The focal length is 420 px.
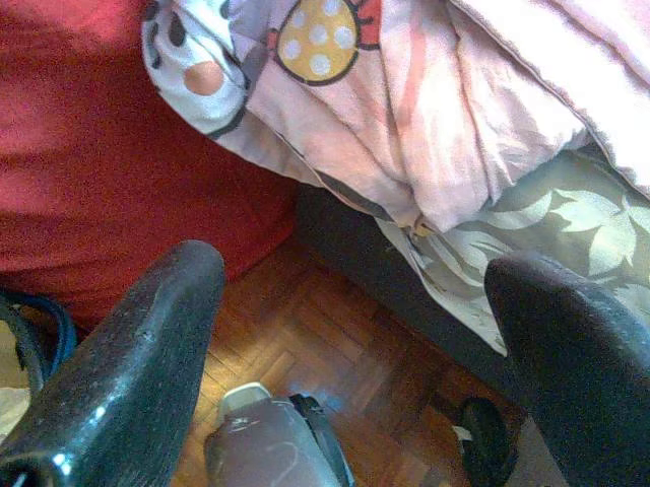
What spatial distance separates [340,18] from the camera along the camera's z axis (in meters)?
0.278

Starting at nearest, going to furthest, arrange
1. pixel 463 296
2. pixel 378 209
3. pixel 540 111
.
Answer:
pixel 540 111 → pixel 378 209 → pixel 463 296

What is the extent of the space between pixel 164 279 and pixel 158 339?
0.049ft

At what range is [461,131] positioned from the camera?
262 mm

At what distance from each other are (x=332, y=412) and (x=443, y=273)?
0.303 metres

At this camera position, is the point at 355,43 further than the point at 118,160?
No

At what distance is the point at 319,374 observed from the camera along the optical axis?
624 millimetres

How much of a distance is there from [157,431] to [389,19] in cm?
27.2

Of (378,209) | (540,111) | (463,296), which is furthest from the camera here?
(463,296)

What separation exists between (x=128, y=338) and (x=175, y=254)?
0.094 ft

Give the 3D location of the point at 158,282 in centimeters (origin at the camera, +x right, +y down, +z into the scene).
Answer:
(-3.0, 0.7, 7.5)

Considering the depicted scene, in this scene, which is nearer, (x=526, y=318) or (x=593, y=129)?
(x=526, y=318)

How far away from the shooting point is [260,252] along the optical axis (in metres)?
0.652

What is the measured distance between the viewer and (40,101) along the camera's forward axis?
281 mm

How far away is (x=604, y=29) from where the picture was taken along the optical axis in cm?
25.1

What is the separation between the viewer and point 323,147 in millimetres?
301

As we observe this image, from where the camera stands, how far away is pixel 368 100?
0.910ft

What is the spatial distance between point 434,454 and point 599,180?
464mm

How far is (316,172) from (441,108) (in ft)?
0.339

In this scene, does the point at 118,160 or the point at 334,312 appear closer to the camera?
the point at 118,160

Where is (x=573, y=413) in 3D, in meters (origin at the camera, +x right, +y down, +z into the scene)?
(0.043, 0.029, 0.070)

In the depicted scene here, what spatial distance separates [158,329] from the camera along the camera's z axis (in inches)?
2.58

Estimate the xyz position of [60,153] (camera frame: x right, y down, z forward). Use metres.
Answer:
(-0.203, -0.071, 0.316)
